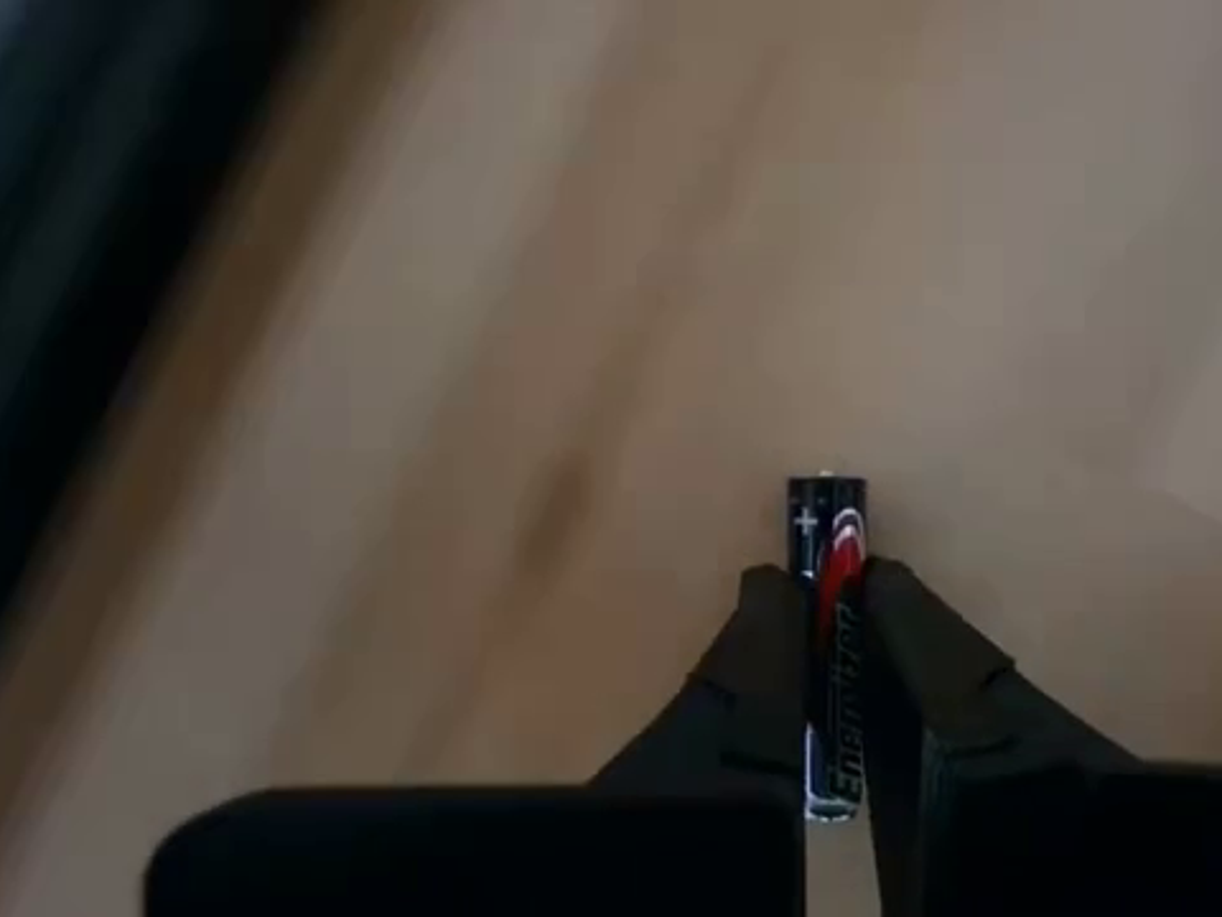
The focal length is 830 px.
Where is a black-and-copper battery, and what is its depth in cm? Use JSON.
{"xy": [828, 495], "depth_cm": 10.1}
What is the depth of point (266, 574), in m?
0.111
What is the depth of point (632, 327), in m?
0.109
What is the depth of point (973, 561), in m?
0.105
